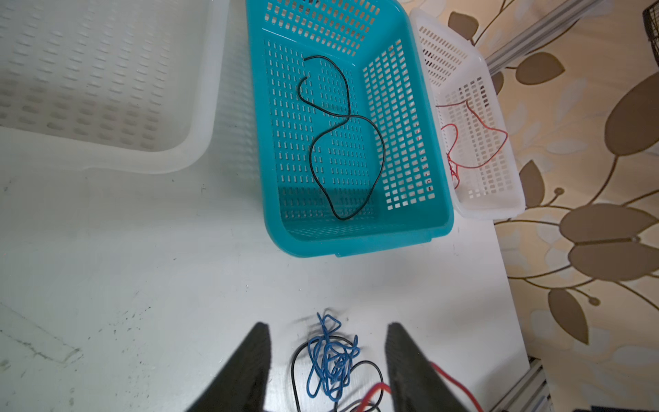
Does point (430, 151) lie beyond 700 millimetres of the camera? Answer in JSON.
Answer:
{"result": false}
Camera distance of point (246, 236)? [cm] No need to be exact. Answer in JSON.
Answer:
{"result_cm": 27}
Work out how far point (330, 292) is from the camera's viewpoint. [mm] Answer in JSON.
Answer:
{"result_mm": 307}
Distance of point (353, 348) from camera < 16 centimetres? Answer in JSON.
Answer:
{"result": false}
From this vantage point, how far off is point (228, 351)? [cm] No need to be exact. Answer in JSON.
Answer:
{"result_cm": 23}
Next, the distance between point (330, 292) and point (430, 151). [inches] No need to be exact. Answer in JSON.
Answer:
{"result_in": 9}
